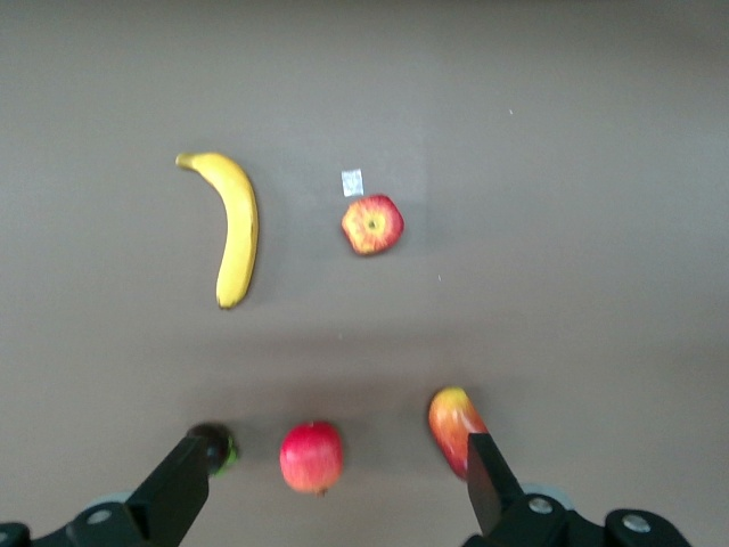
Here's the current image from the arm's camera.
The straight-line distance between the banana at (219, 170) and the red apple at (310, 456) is 13.6 inches.
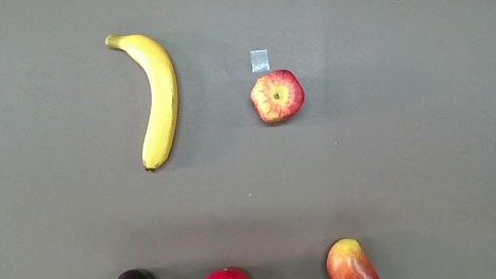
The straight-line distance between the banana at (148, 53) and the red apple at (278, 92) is 7.1 inches.
